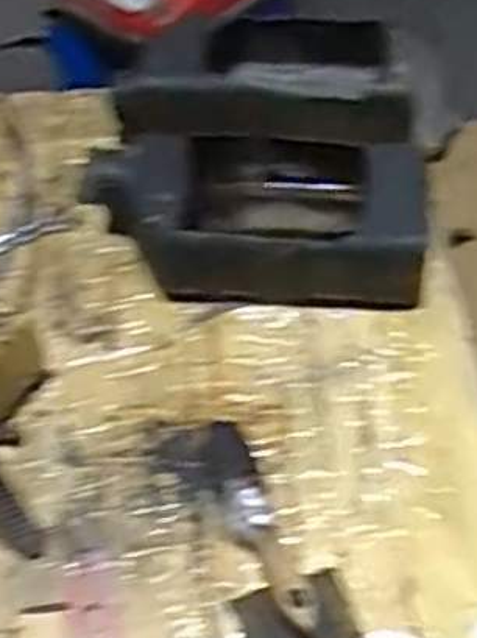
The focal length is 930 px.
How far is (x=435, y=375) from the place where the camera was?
1.898 ft

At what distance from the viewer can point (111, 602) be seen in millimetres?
493

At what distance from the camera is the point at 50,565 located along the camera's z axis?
0.51 meters

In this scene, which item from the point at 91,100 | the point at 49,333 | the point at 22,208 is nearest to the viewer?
the point at 49,333

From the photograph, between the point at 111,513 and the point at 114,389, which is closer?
the point at 111,513

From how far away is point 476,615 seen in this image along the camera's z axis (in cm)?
47.6

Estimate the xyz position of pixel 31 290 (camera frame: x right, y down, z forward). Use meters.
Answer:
(-0.135, -0.017, 0.637)

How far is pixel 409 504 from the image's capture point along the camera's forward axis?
52.3 centimetres

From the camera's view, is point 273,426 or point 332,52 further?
point 332,52

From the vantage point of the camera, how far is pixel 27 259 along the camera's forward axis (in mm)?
662

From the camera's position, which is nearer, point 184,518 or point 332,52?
point 184,518

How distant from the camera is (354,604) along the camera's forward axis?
1.579ft

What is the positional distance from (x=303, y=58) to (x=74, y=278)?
26.3cm

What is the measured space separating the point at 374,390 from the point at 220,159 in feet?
0.67

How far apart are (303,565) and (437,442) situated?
0.380ft

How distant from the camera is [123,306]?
24.87 inches

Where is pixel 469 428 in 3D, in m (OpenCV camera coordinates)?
(0.139, 0.066, 0.543)

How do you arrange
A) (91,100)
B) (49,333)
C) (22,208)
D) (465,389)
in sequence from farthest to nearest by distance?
1. (91,100)
2. (22,208)
3. (49,333)
4. (465,389)

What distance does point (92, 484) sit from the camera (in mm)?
546

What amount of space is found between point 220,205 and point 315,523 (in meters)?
0.27

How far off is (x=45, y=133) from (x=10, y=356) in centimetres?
25.9

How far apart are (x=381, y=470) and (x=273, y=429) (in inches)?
2.81

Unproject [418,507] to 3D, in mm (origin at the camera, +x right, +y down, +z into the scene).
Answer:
(104, 109, 522)
